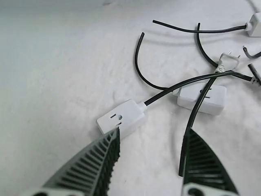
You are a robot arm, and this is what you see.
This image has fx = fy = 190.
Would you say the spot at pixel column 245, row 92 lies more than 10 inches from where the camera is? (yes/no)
no
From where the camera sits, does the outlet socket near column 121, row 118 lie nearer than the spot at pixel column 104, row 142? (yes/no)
no
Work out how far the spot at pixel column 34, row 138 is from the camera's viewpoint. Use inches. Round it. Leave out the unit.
8
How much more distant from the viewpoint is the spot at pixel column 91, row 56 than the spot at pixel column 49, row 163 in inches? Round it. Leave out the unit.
2
